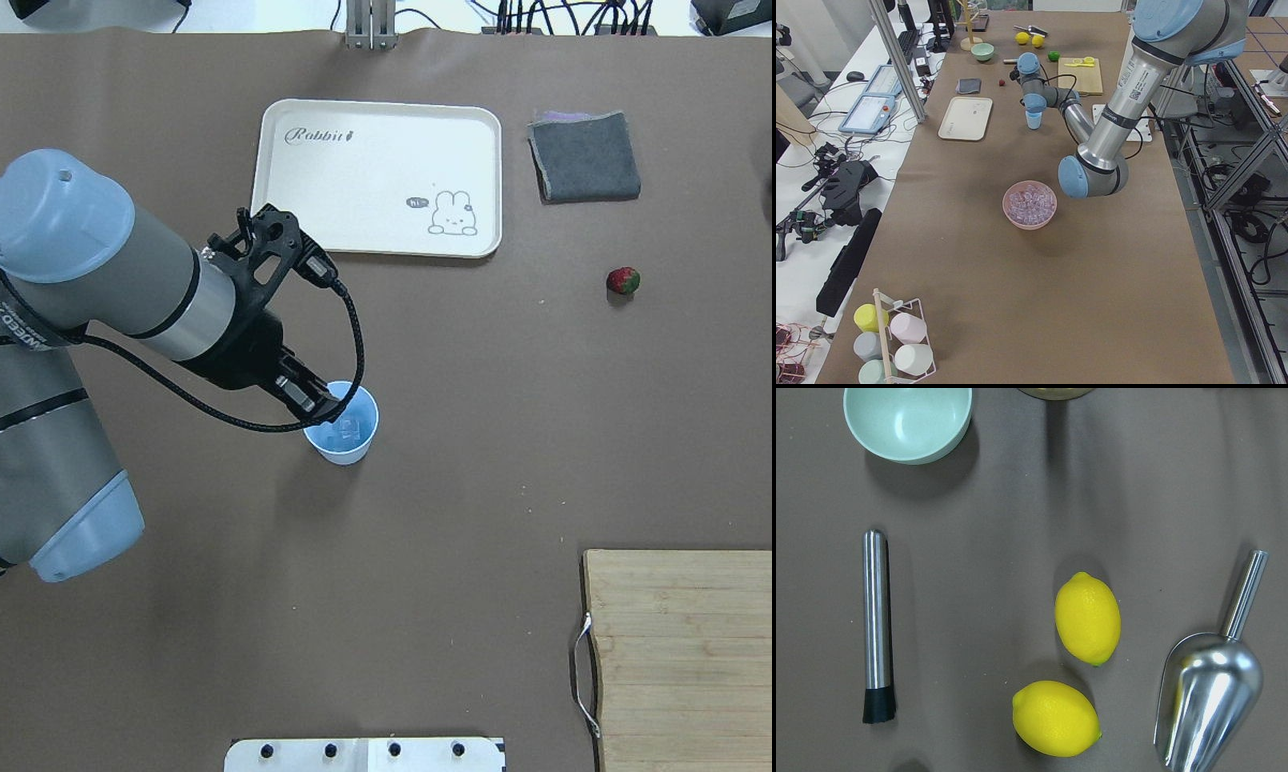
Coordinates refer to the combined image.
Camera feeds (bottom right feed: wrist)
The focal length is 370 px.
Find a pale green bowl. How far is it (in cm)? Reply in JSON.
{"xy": [908, 420], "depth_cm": 42.8}
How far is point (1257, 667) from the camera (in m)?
0.370
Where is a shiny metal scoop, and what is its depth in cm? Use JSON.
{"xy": [1208, 695], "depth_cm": 36.7}
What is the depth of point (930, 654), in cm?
41.0
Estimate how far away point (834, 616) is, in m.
0.420
